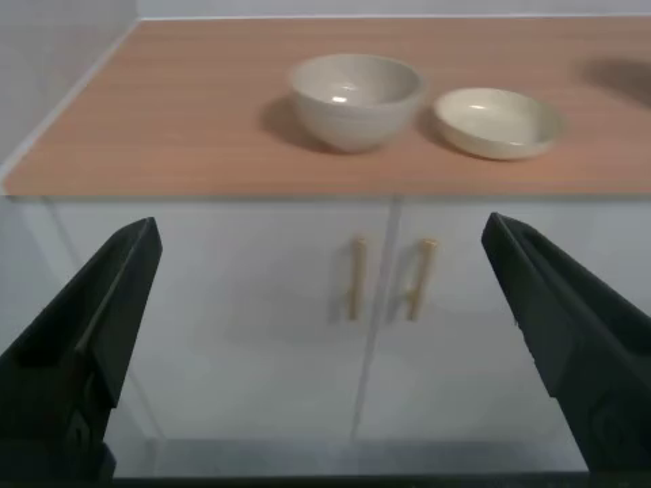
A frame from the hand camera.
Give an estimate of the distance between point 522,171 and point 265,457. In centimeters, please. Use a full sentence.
In the real scene, point 522,171 and point 265,457 are separated by 81.2 centimetres, point to point.

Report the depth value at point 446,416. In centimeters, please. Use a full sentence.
Judging by eye, point 446,416 is 85.6 centimetres from the camera.

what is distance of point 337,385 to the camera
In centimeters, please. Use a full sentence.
From the lens, point 337,385 is about 75.2 centimetres away.

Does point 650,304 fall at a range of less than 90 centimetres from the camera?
yes

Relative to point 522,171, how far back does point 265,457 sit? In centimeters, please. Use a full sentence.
Subtracting the depth of point 522,171 from that of point 265,457 gives 48.1 centimetres.

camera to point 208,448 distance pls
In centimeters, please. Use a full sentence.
Point 208,448 lies at roughly 93.5 centimetres from the camera.

